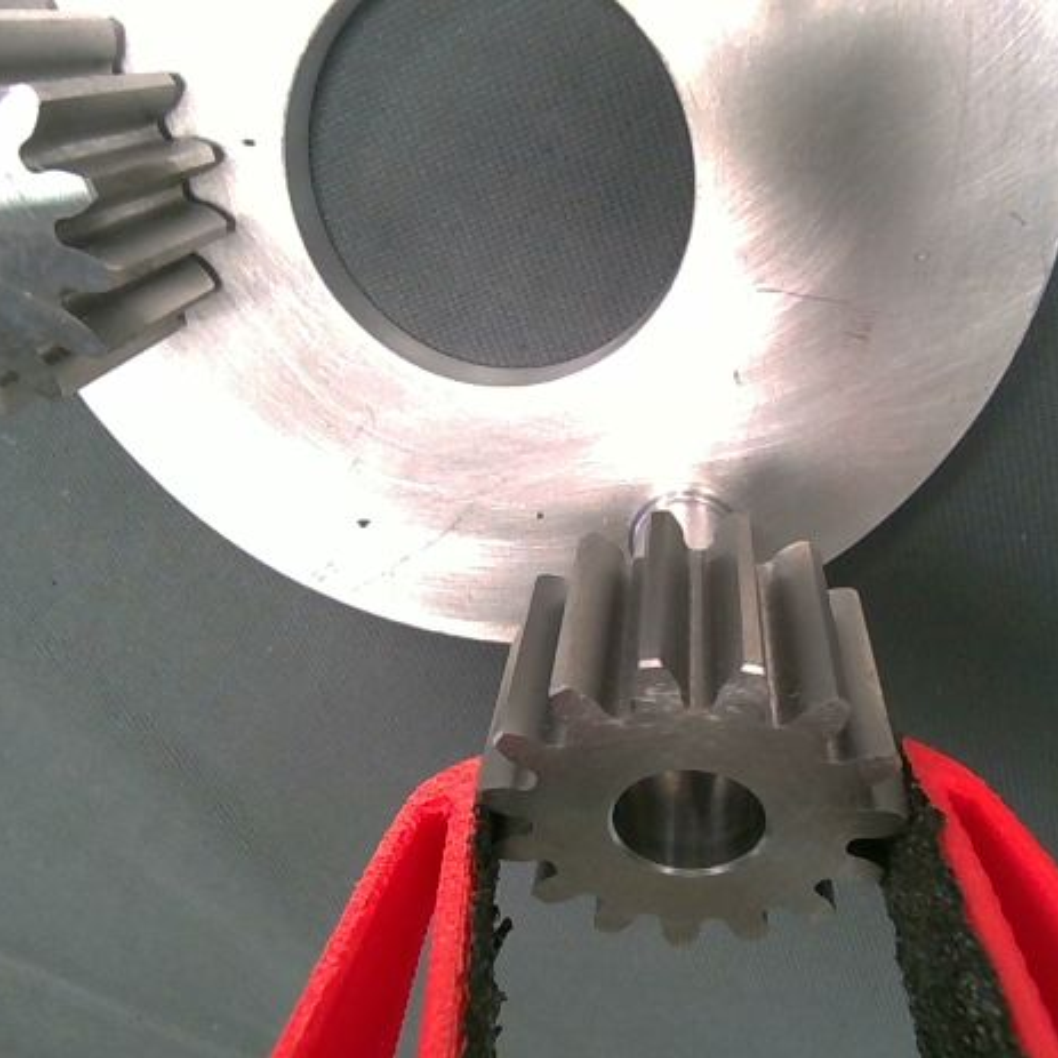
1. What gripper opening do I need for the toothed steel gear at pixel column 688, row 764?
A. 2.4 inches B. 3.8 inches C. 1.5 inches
C. 1.5 inches
